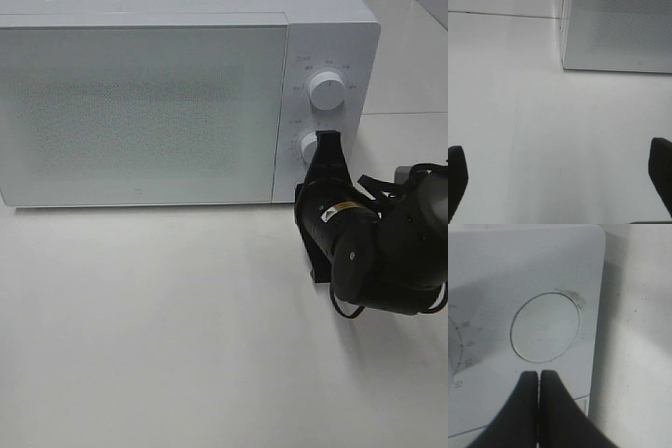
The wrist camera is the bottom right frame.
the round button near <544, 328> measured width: 36 mm
